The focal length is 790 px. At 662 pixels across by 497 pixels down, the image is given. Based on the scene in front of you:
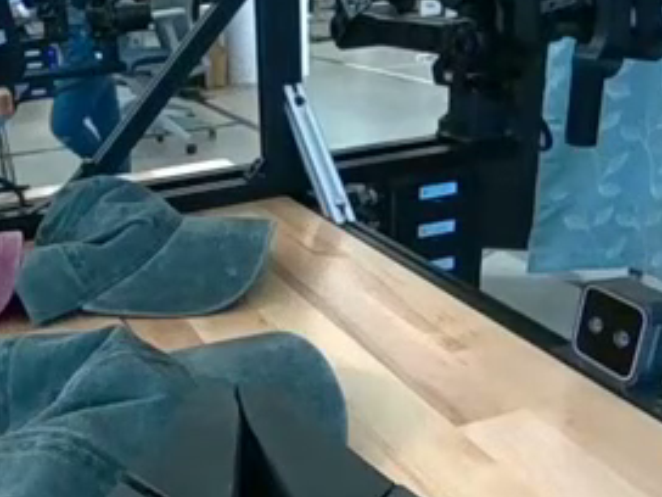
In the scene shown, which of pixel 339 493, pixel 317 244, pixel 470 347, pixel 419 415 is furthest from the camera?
pixel 317 244

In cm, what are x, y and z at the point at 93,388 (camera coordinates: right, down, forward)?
(-12.4, 7.3, 39.5)

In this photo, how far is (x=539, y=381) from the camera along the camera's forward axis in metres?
0.49

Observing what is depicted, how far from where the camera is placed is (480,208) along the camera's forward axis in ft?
3.32

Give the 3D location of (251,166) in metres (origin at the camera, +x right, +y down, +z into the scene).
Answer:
(-0.087, -0.088, 0.856)

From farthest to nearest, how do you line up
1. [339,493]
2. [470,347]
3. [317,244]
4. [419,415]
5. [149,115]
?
1. [149,115]
2. [317,244]
3. [470,347]
4. [419,415]
5. [339,493]

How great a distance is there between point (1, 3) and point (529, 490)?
1.478ft

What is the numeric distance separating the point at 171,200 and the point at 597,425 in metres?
0.49

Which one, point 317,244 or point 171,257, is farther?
point 317,244

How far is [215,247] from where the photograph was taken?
609 mm

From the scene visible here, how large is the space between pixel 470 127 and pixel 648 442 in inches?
23.79

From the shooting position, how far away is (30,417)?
40.6 centimetres

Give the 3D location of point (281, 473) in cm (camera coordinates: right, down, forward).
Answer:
(-0.5, 2.3, 7.9)

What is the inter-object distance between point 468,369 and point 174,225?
10.15 inches

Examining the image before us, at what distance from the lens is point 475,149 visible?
0.99 meters

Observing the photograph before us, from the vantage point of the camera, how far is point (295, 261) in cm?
67.1

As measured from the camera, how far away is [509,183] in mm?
1124

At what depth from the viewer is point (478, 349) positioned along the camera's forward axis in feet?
1.73

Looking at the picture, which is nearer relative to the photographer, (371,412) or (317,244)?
(371,412)

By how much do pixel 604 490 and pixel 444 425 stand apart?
8.5 centimetres

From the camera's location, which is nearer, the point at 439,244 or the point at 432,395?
the point at 432,395

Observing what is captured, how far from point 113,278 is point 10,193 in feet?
0.89

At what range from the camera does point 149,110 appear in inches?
31.63
